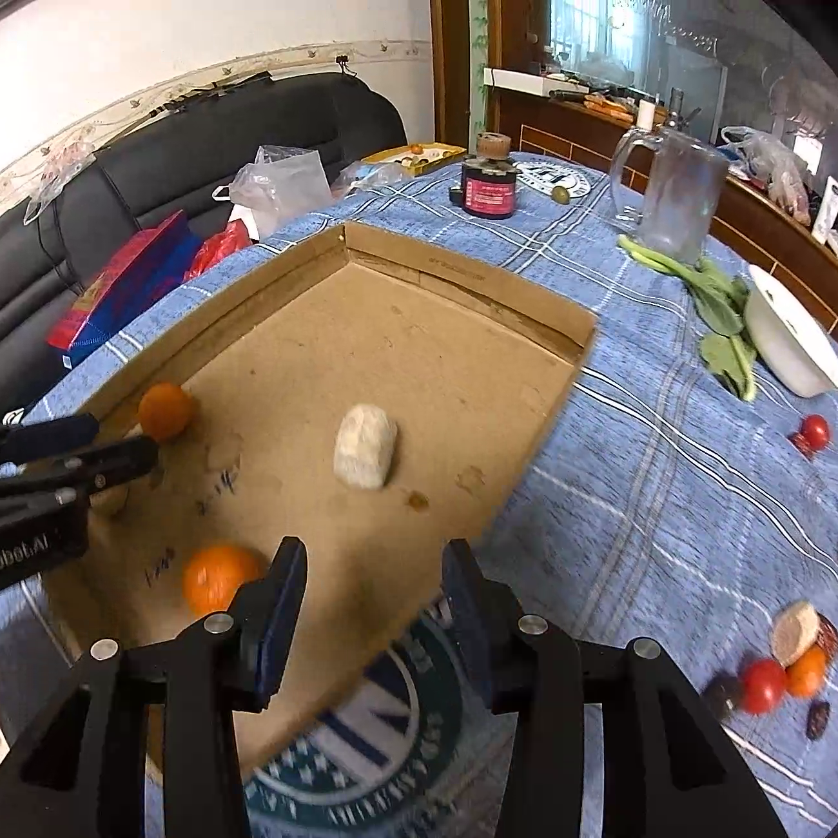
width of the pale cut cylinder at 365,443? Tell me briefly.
I'd put it at 2.5cm.

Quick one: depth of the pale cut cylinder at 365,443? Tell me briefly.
Approximately 16.9cm.

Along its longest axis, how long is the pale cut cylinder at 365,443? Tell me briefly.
It measures roughly 3.7cm.

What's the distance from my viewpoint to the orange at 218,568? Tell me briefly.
14.2cm from the camera.

